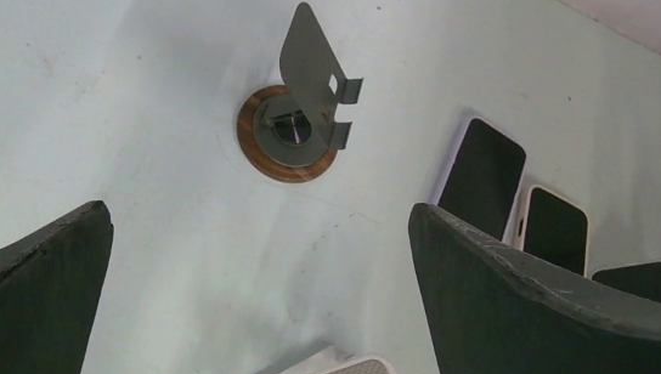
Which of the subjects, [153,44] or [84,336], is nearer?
[84,336]

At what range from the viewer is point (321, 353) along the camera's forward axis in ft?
1.334

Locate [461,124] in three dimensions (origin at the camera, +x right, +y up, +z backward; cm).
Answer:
(13.1, 6.5, -55.1)

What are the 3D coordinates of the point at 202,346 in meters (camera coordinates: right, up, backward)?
(-0.094, -0.116, -0.378)

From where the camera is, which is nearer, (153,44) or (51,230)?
(51,230)

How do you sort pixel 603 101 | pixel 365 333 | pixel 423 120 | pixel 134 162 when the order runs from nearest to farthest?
pixel 134 162 → pixel 365 333 → pixel 423 120 → pixel 603 101

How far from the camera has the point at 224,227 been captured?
0.413 metres

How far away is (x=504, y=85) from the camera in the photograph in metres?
0.597

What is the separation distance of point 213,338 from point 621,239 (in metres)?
0.439

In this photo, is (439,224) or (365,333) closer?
(439,224)

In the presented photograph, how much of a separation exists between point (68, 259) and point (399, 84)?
45.9 cm

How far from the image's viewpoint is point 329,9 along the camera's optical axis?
53.5cm

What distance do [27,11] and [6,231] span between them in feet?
0.624

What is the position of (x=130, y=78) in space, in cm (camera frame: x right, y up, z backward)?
(-17.0, 9.2, -42.1)

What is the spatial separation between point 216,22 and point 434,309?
409 mm

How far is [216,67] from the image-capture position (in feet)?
1.504

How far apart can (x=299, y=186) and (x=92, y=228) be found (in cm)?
32.6

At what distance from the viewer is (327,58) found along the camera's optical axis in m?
0.397

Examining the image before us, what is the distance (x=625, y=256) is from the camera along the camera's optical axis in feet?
1.898

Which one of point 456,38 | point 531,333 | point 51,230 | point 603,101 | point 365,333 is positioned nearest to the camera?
point 531,333

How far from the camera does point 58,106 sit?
389 millimetres

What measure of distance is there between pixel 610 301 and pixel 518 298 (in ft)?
0.042

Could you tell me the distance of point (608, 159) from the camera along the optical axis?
24.44 inches
